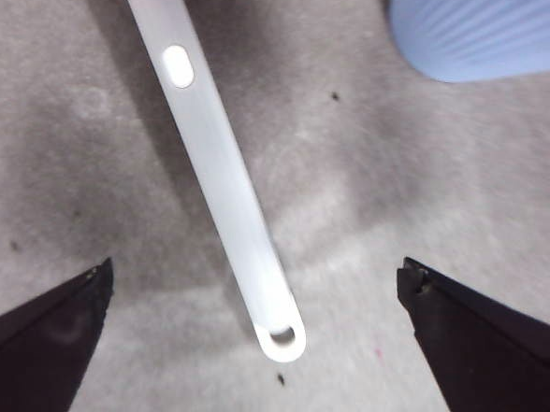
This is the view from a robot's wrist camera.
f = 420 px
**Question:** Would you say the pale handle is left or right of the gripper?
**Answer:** Left

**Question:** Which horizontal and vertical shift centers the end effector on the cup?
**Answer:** Right 6.0 centimetres; up 7.4 centimetres

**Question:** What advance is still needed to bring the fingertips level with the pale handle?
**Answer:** 4.3 centimetres

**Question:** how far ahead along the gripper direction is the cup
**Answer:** 1.1 centimetres

